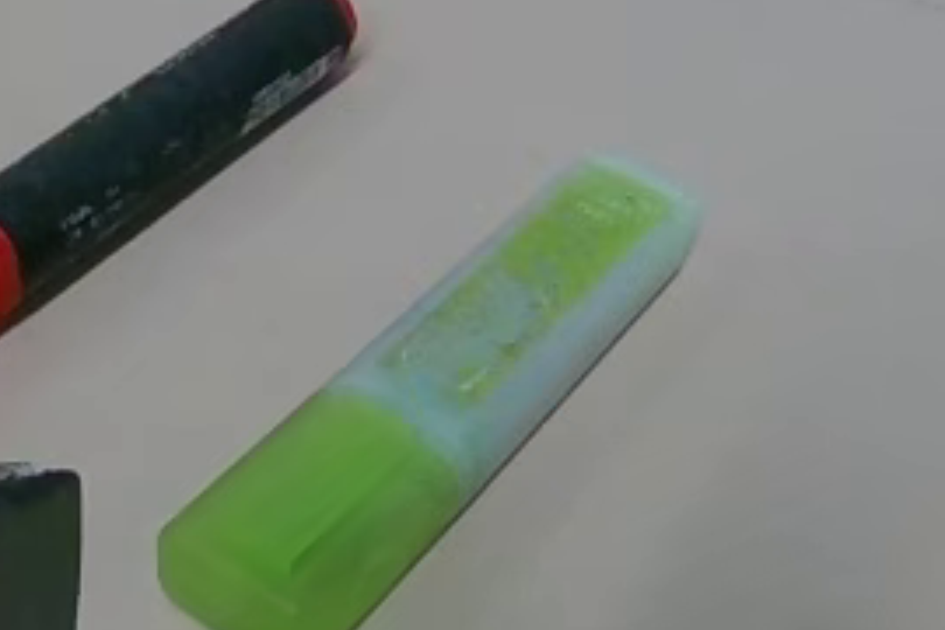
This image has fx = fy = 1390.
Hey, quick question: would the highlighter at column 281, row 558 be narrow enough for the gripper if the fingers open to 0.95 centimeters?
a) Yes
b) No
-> b)
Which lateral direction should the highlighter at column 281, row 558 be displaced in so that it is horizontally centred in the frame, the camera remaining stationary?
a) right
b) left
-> a)
